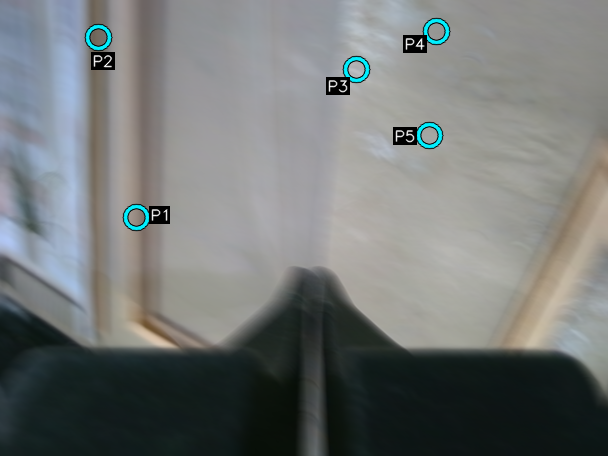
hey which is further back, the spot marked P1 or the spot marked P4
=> the spot marked P1
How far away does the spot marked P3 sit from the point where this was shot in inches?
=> 9.8 inches
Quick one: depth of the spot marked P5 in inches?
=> 9.5 inches
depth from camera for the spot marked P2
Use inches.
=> 13.3 inches
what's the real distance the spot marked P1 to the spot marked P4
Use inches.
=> 11.7 inches
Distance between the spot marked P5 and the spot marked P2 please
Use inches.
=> 10.9 inches
